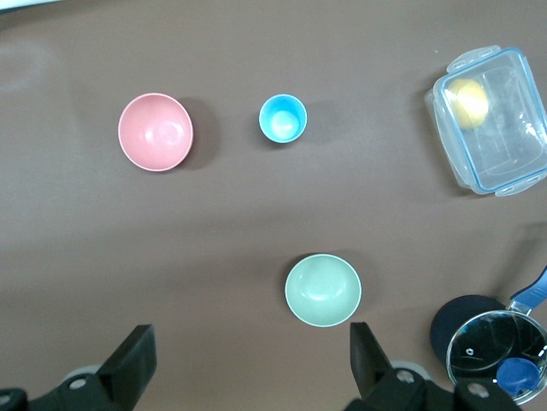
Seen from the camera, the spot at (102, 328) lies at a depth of 68.3 cm.
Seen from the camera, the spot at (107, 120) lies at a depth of 63.3 cm.
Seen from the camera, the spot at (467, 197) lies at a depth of 59.7 cm.
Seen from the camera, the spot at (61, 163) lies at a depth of 64.9 cm.
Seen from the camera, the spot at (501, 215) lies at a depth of 59.5 cm.
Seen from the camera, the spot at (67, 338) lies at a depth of 69.1 cm.
